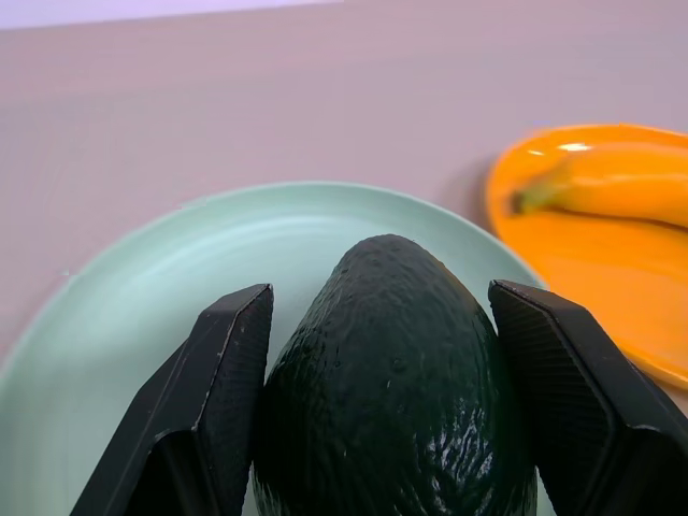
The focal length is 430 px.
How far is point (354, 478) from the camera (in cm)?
6.2
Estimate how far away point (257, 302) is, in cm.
8.8
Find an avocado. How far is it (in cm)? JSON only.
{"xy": [388, 416], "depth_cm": 6.6}
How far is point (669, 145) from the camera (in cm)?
25.8
